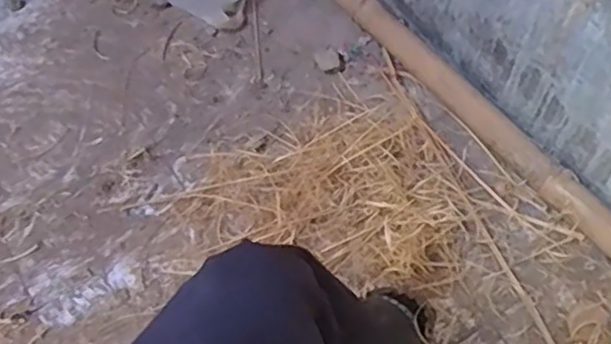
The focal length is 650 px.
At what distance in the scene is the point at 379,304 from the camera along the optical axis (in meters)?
1.015

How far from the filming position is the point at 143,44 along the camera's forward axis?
57.70 inches

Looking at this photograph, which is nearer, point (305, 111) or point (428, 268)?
point (428, 268)

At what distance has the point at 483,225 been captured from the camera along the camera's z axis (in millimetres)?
1108

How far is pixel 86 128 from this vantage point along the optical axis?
1.327 metres

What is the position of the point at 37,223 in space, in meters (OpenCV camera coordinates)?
(-0.482, 0.093, 1.204)

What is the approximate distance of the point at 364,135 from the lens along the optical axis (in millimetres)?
1160

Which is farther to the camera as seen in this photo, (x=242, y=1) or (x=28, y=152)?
(x=242, y=1)

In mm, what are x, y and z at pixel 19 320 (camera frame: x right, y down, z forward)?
(-470, 244, 1106)

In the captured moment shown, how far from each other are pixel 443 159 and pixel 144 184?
0.559 m

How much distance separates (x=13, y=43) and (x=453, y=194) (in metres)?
1.038

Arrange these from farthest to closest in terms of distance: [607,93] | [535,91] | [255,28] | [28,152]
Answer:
[255,28]
[28,152]
[535,91]
[607,93]

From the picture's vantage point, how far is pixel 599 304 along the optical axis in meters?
1.068

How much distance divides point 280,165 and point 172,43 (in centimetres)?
47.1

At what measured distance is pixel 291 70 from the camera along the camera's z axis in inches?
54.55

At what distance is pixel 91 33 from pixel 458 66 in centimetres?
82.2

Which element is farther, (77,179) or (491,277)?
(77,179)

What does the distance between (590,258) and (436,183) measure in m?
0.297

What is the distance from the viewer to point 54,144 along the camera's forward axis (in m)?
1.318

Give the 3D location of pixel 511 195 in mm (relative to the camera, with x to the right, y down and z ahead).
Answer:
(377, 44, 1176)

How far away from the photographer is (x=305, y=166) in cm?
114.8

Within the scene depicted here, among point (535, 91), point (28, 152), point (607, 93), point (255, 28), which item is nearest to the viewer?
point (607, 93)

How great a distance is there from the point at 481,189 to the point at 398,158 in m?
0.160
